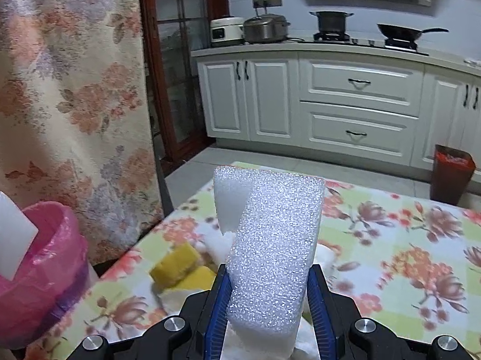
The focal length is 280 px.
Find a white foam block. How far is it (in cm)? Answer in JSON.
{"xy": [271, 256], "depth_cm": 11.2}
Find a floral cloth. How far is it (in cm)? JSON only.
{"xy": [422, 266], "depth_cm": 31.4}
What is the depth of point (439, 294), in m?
0.28
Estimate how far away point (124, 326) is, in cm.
27.1
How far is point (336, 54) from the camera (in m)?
1.35
